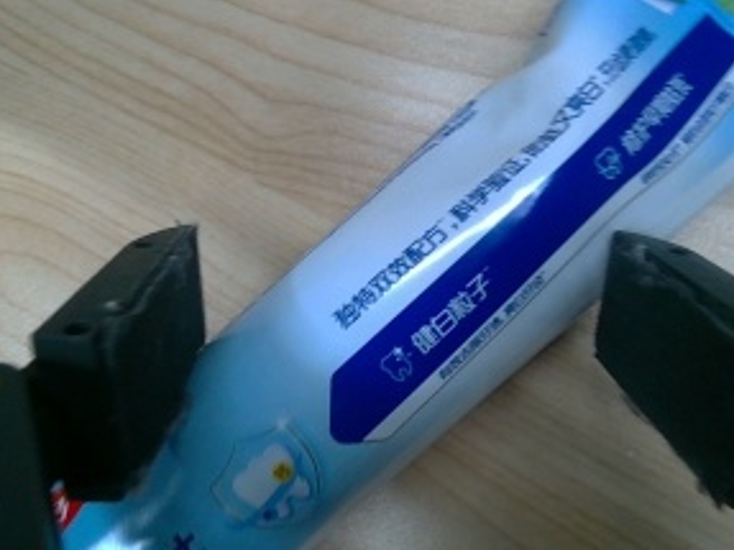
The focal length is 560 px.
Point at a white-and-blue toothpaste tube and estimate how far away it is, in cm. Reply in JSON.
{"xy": [668, 85], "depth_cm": 9.9}
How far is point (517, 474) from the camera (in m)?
0.108
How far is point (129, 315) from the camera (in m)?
0.067
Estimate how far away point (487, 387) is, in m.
0.097
